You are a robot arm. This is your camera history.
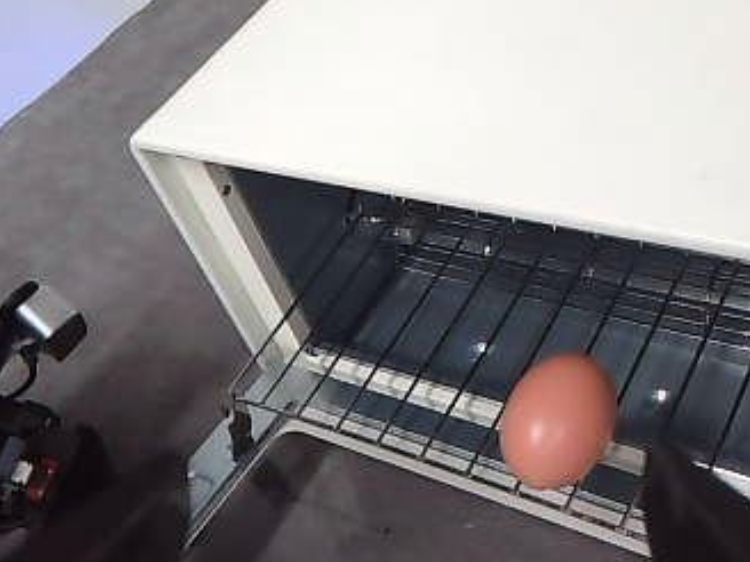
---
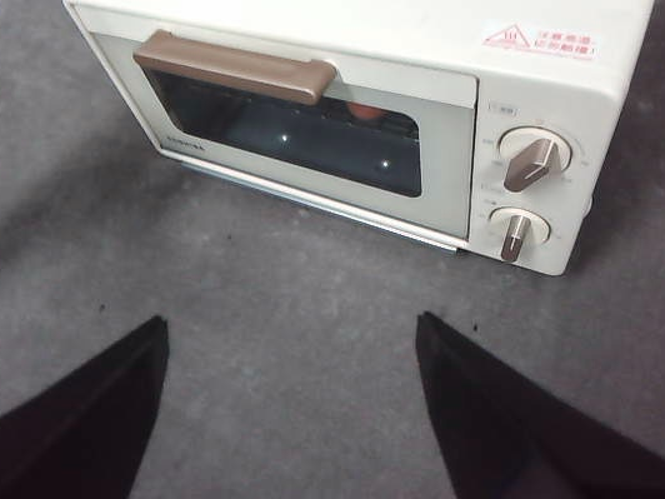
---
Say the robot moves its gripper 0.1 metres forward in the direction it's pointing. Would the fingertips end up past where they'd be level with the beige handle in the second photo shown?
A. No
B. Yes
A. No
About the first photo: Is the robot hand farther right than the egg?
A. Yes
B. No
B. No
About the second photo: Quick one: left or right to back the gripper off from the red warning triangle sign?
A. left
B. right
A. left
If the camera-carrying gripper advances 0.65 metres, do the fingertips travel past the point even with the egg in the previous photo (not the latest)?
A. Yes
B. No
A. Yes
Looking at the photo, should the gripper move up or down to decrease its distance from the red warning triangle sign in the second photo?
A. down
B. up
B. up
